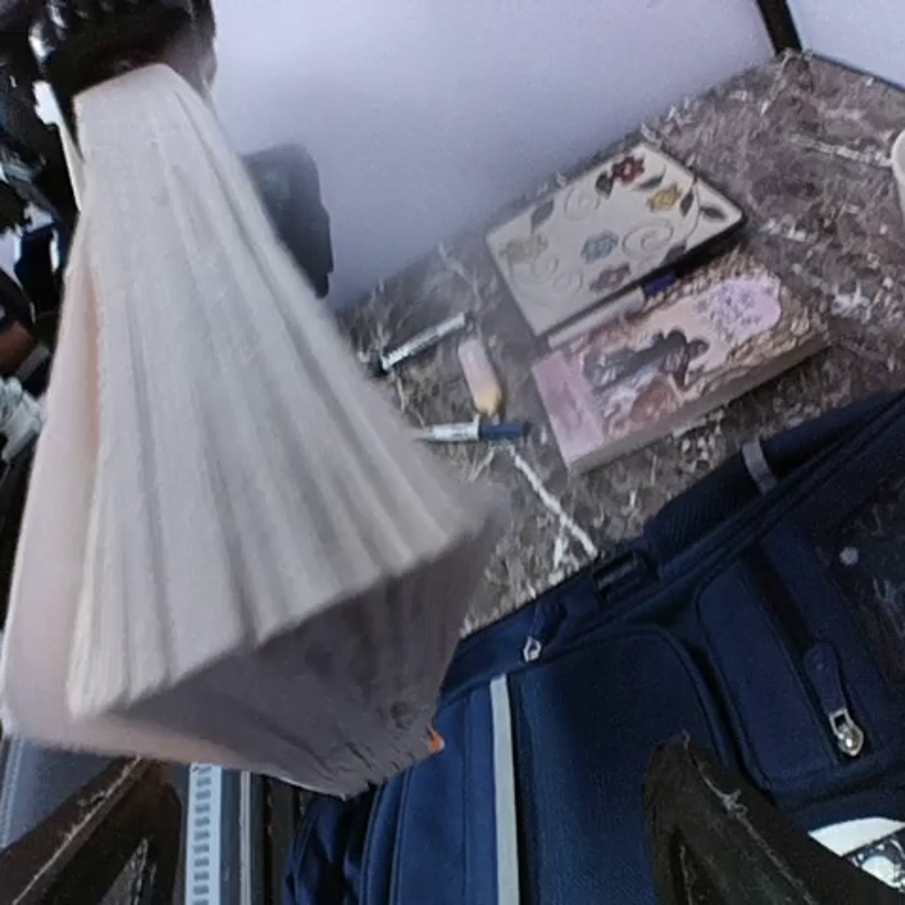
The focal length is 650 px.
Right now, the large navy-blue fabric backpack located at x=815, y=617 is 21 centimetres from the gripper tips.
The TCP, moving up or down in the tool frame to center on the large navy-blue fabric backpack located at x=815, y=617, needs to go 7 centimetres down.
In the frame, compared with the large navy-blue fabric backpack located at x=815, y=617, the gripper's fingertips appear lower.
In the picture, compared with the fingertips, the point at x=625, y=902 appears lower.
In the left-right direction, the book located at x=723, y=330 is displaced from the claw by 21 centimetres right.
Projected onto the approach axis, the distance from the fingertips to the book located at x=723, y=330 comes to 34 centimetres.
